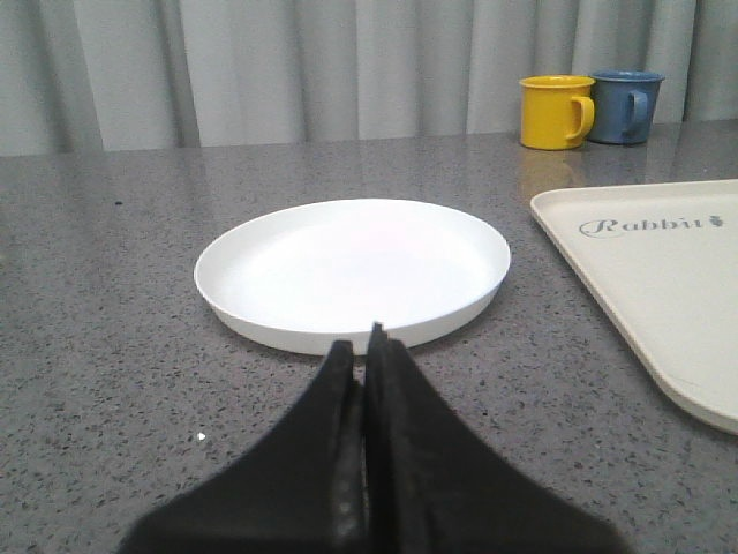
How far off is pixel [340, 95] from whoever took this picture? Give it in centimetres. Just the number.
Answer:
69.8
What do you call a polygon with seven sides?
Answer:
A heptagon.
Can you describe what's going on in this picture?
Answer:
A shallow white dish sits empty on a dark speckled surface, with a cream tray-like item with lettering on it to the right. Two mugs stand farther back, in front of a pale, pleated backdrop. The dark tips of a gripper reach in from the bottom.
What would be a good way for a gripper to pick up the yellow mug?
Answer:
Grasp it by its handle.
